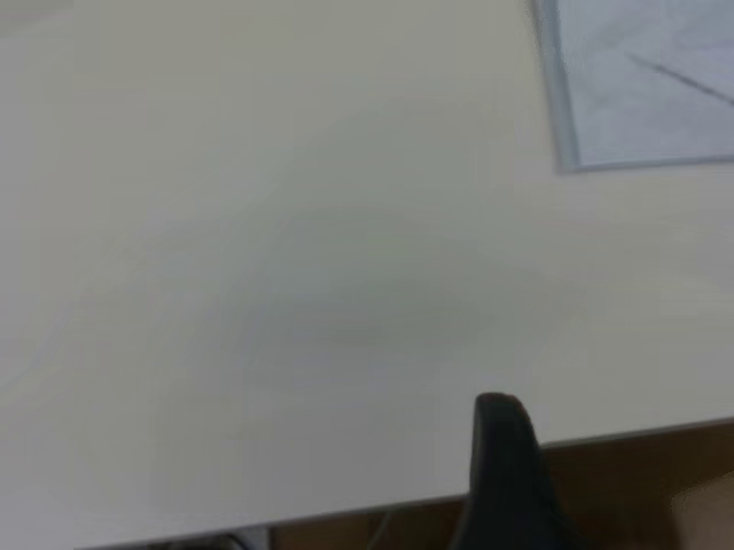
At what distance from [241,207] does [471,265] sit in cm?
18.3

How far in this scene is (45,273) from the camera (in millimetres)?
523

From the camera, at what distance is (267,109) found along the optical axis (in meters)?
0.58

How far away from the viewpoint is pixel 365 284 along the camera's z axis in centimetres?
51.5

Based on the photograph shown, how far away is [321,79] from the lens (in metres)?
0.60

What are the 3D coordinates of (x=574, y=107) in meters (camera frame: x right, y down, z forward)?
(0.163, -0.145, 0.578)

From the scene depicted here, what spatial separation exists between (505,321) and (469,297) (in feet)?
0.10

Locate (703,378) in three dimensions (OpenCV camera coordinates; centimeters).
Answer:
(22.4, 6.5, 48.3)

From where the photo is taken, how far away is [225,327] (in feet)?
1.65

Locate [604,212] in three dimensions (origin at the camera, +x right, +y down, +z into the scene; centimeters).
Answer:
(17.5, -5.4, 53.8)

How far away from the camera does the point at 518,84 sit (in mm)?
589

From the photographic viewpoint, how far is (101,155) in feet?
1.86

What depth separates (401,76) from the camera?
596mm

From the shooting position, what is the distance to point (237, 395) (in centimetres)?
48.2

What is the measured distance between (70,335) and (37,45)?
28.1 cm

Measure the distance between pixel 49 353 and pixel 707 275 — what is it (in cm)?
47.2

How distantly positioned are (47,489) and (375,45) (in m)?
0.43

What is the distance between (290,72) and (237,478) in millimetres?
338
